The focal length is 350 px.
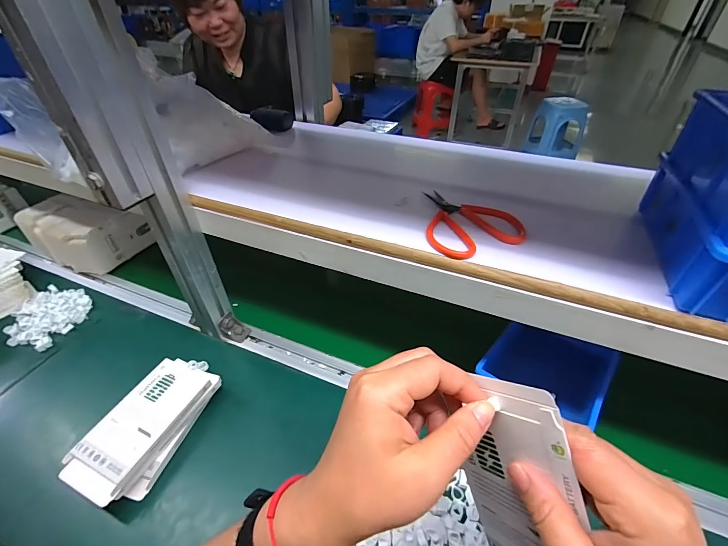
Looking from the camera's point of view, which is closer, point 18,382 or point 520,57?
point 18,382

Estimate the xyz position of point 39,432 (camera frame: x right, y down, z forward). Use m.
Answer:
(-0.416, 0.204, 0.447)

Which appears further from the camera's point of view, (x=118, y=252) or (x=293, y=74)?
(x=118, y=252)

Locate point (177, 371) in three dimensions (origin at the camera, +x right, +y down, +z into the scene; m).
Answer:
(-0.243, 0.129, 0.455)

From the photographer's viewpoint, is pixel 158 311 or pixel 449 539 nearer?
pixel 449 539

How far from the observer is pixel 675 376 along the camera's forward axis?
0.477 meters

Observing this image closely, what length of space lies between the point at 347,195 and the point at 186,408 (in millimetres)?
469

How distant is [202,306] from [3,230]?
61.3 centimetres

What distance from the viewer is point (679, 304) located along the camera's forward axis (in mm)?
282

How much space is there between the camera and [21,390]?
483mm

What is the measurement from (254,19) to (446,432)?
3.969 feet

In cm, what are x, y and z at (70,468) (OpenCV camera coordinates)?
(-31.4, 20.9, 37.3)

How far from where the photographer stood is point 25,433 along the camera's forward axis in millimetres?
445

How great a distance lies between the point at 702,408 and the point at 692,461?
71 mm

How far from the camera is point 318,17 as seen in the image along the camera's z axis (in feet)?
1.843

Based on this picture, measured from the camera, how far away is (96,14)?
0.961 ft

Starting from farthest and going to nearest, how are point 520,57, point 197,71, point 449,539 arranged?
point 520,57 > point 197,71 > point 449,539

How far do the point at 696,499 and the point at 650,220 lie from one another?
328 millimetres

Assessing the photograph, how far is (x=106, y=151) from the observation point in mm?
328

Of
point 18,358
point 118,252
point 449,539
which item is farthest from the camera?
point 118,252

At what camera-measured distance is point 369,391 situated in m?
0.191

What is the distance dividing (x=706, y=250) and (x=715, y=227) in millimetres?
18

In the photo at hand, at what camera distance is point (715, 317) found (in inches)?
10.61
